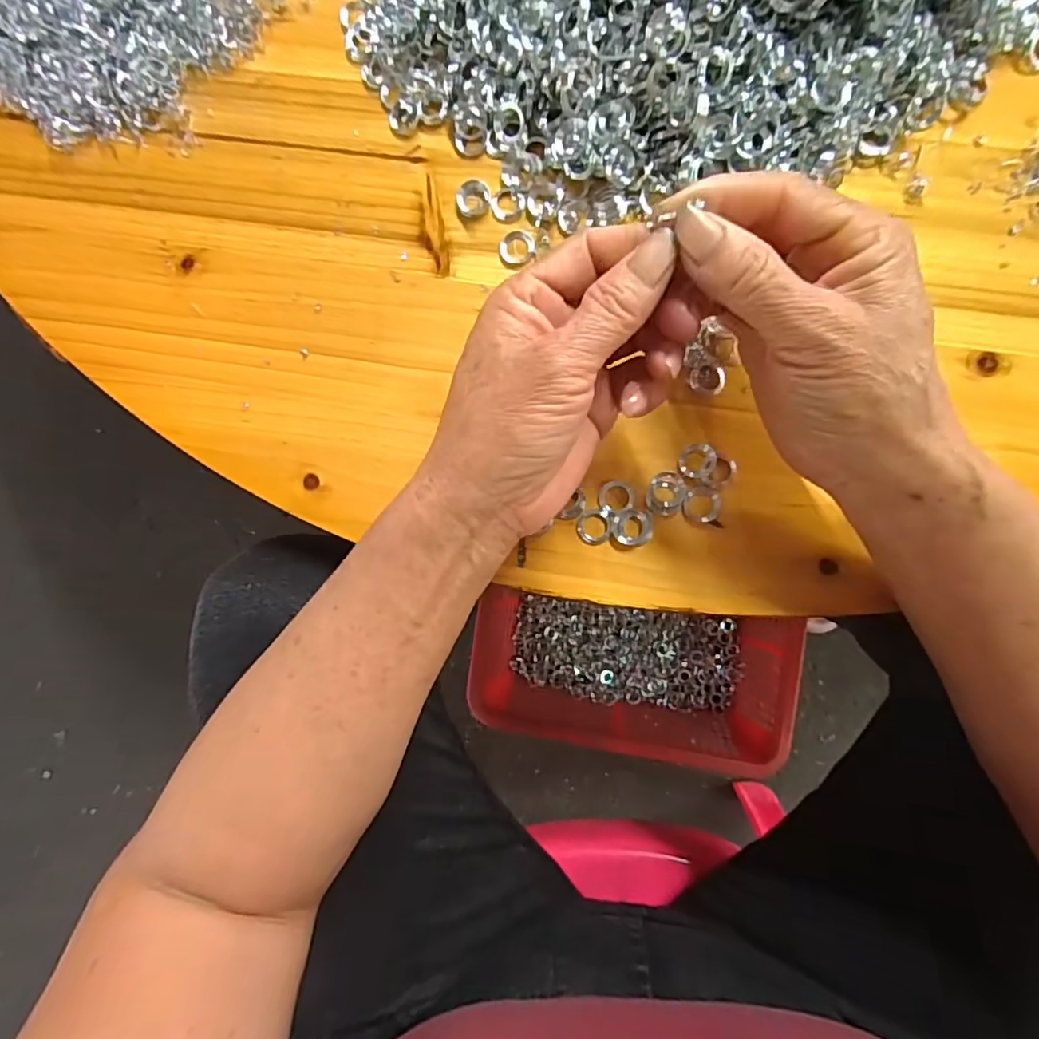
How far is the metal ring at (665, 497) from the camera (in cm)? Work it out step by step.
Edge pixels: (667, 472), (667, 517)
Real span ≈ 2.2 cm
Span in pixels = 517 - 472 = 45 px
Focal length ≈ 560 px
Depth = focal length * real span / span in pixels = 560 * 2.2 / 45 = 27.4 cm
